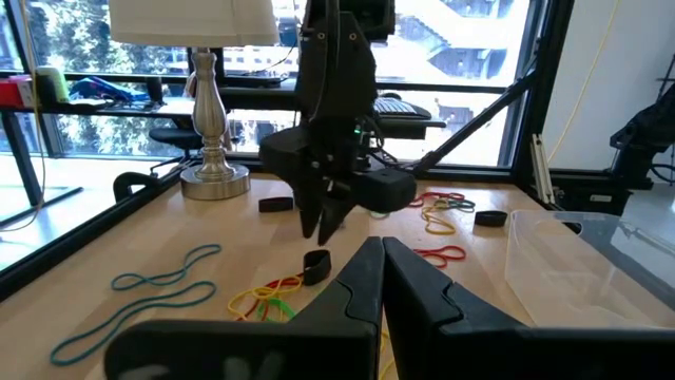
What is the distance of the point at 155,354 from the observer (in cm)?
3.6

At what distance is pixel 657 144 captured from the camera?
2.241ft

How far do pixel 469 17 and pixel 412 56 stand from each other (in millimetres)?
493

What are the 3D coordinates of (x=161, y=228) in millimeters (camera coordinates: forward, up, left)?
(501, -51, 264)

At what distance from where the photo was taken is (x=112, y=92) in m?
2.044

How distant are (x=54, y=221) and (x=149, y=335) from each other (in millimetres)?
3221

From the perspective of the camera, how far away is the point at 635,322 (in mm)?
347

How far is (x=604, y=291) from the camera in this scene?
15.48 inches

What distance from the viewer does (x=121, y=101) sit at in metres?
2.010

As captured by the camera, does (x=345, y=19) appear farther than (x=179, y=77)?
No

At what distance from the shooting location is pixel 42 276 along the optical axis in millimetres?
385

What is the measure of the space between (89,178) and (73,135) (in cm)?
51.0

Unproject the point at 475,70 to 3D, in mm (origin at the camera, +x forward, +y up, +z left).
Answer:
(2598, 945, -1029)

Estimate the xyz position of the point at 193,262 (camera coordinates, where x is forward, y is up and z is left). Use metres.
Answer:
(0.421, -0.085, 0.182)

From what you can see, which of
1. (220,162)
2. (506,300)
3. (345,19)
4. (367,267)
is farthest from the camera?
(220,162)

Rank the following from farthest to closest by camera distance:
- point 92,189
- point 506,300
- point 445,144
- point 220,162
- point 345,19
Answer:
1. point 92,189
2. point 445,144
3. point 220,162
4. point 506,300
5. point 345,19

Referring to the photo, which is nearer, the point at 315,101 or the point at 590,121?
the point at 315,101

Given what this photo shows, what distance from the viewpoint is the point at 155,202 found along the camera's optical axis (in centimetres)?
59.2

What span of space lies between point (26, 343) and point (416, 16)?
105.32 inches

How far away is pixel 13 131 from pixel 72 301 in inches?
111.55

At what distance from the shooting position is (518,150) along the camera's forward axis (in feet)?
2.388

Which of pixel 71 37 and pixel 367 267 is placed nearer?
pixel 367 267

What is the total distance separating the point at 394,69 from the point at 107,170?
3031mm
